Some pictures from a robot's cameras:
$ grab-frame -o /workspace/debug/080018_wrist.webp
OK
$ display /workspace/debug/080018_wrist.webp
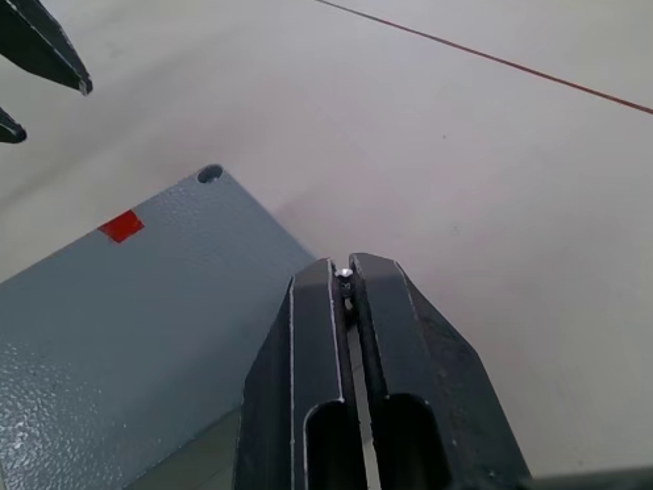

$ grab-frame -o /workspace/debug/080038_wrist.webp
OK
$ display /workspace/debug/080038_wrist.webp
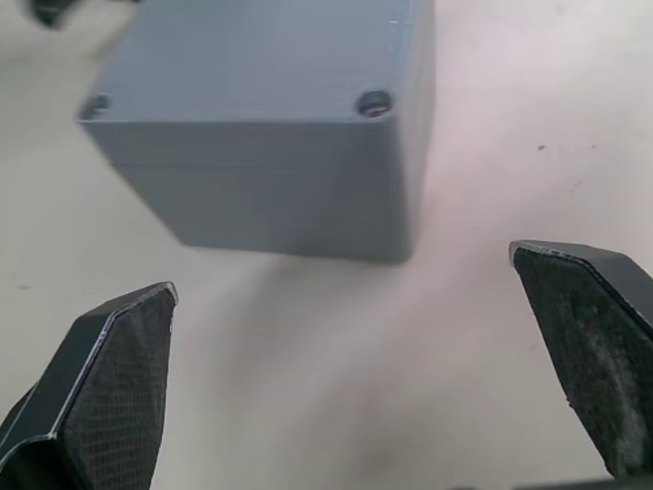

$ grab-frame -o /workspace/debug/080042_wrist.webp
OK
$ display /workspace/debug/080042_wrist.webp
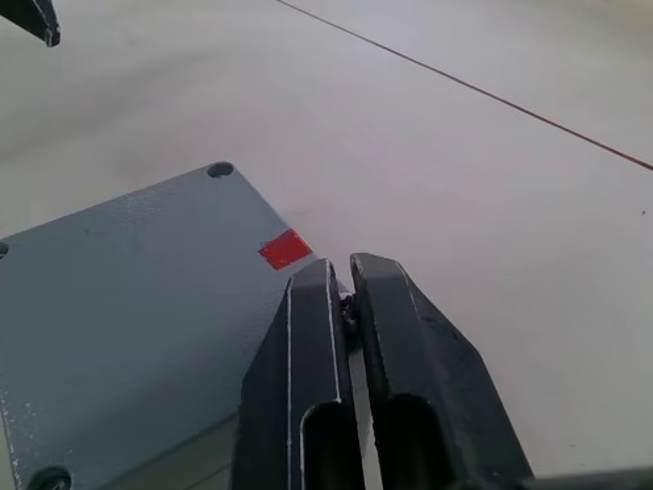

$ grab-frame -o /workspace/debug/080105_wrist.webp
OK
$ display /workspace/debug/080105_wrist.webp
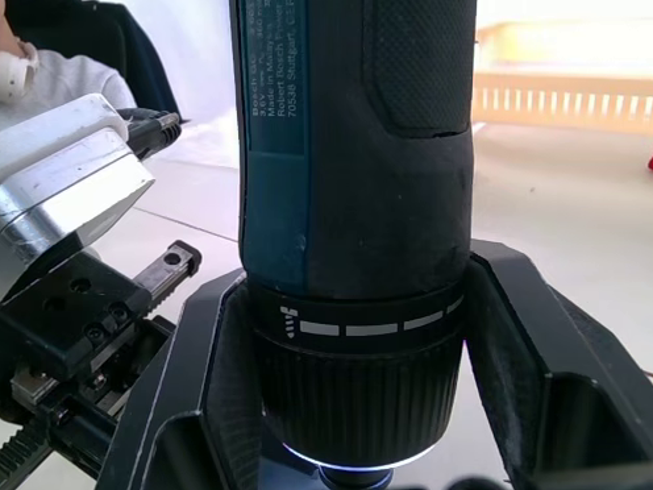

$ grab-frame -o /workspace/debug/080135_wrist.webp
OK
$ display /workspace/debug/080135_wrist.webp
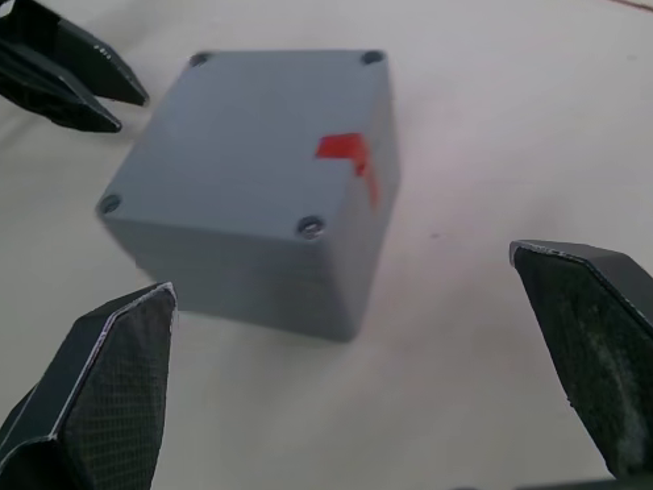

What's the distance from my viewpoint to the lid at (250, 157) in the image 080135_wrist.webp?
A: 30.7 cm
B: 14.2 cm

B

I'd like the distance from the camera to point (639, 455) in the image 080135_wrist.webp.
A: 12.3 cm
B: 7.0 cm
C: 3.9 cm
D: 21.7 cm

B

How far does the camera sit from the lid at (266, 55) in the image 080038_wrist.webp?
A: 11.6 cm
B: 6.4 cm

A

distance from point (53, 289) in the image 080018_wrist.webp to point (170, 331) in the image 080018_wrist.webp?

3.3 cm.

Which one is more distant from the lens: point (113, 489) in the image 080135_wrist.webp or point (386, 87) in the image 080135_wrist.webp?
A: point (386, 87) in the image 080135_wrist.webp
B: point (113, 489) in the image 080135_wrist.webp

A

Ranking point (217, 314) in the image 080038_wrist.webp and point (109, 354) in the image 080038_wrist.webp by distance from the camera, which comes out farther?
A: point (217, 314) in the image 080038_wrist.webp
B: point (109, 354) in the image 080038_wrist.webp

A

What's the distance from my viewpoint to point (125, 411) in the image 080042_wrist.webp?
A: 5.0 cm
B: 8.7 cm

B

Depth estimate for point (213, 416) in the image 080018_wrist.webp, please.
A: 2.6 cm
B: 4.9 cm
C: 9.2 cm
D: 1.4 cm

C

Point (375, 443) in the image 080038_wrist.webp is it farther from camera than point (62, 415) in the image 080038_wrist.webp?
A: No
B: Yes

B

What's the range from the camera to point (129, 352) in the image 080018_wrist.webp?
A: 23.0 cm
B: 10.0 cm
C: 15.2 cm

B

